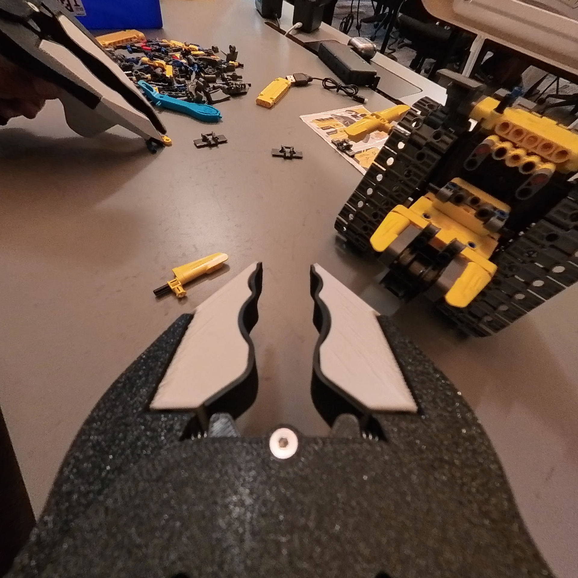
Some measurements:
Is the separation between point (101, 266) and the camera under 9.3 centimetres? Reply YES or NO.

NO.

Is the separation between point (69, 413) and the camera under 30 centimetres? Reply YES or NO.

YES.

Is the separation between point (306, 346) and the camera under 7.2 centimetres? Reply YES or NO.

NO.

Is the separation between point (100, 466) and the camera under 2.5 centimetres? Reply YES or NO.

NO.

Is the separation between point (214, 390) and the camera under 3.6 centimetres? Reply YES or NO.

NO.

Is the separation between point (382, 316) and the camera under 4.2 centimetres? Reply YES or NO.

NO.

